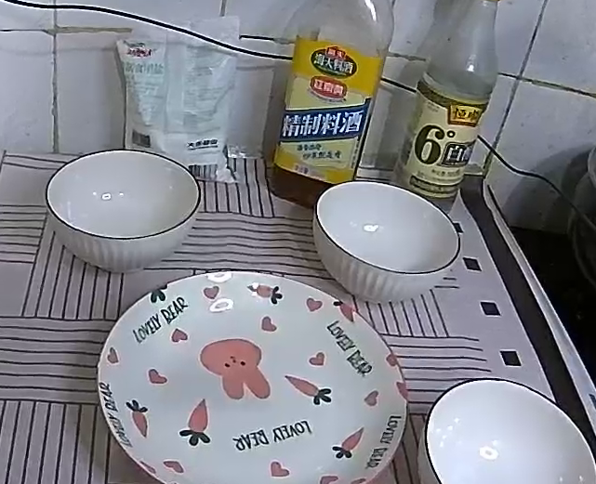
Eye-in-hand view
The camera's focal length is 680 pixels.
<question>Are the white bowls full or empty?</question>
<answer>They look empty</answer>
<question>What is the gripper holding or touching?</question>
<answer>No gripper can be seen in the photo, so it can't be told whether it is holding or touching anything.</answer>
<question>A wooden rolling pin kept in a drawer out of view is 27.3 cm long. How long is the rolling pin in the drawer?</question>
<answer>The rolling pin is 27.3 cm long.</answer>
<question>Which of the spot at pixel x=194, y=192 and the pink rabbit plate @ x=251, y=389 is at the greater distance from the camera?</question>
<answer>The spot at pixel x=194, y=192</answer>
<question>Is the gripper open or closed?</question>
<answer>That can't be told, because the gripper is not in view.</answer>
